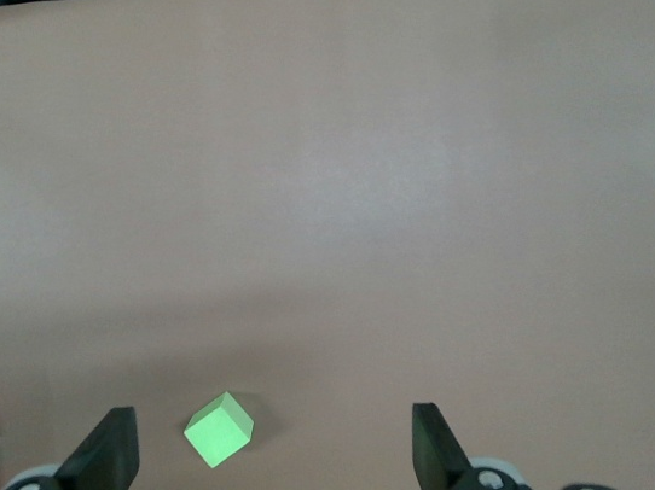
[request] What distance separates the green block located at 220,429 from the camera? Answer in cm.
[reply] 58.5 centimetres
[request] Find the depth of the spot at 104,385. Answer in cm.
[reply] 63.6 centimetres
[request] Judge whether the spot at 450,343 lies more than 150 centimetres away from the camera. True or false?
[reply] False
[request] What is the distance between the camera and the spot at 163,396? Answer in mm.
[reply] 640 millimetres
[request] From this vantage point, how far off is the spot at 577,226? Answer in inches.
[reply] 26.1 inches
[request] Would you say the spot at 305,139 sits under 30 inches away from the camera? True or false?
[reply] True
